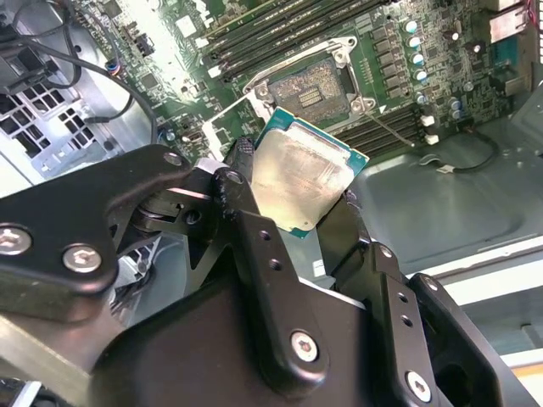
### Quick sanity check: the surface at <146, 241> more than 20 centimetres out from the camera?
no

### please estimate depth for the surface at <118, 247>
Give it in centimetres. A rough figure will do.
9 centimetres

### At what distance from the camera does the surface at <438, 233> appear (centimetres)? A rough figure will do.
24 centimetres

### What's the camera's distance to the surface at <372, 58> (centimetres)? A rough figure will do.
28 centimetres

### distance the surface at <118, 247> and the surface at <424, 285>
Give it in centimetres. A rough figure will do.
9 centimetres

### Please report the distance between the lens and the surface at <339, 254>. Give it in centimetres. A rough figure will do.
13 centimetres

